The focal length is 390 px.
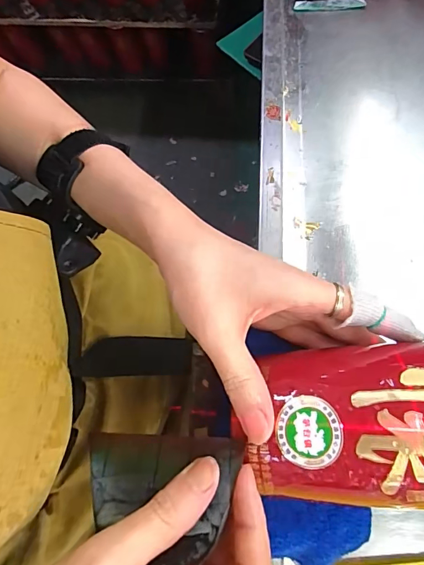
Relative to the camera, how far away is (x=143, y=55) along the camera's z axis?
1088 millimetres

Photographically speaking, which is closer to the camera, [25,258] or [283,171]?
[25,258]

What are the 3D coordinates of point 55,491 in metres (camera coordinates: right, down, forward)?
(-0.110, 0.147, 0.332)

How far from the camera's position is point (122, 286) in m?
0.381

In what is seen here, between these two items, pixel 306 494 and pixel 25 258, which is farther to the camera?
pixel 306 494

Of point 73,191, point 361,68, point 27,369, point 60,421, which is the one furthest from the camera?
point 361,68

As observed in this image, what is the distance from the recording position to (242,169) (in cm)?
118.4

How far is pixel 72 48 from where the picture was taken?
3.593 feet

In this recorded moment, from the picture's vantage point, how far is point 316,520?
25.4cm

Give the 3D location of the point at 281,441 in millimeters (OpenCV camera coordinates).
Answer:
(38, 80, 217)

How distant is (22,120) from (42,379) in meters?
0.188

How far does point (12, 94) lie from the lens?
0.283 metres

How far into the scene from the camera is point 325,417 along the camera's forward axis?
0.210 m

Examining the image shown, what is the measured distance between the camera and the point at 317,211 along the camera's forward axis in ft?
1.193

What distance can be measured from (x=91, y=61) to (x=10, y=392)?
1.227 m

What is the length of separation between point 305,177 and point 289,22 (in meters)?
0.223

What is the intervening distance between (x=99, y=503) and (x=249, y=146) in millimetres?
1103

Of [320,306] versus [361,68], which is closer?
[320,306]

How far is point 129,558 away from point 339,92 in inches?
16.72

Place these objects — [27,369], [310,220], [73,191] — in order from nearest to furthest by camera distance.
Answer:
[27,369] → [73,191] → [310,220]

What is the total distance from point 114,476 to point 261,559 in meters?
0.087

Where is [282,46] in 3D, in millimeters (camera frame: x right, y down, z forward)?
(84, -282, 414)

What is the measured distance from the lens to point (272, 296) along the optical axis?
22.1cm
